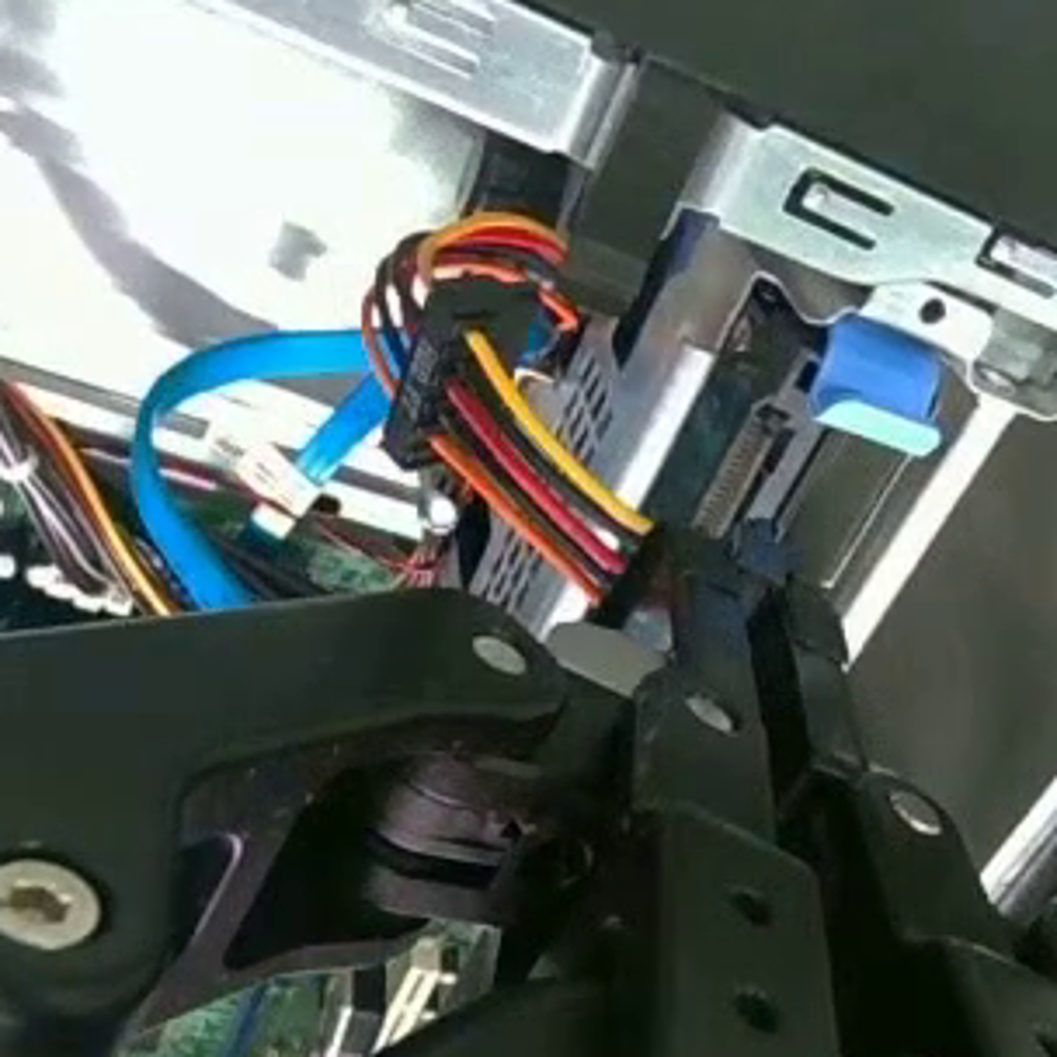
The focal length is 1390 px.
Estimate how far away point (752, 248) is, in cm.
18.0
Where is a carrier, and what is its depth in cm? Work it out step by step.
Position in the image: (877, 380)
Opposite edges: (866, 437), (901, 331)
Size in the image = sqrt((901 - 866)^2 + (437 - 331)^2) = 112 px
Actual size: about 1.4 cm
Depth = focal length * actual size / size in the image = 1390 * 1.4 / 112 = 17.4 cm
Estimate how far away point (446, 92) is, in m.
0.136
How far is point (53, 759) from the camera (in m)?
0.077
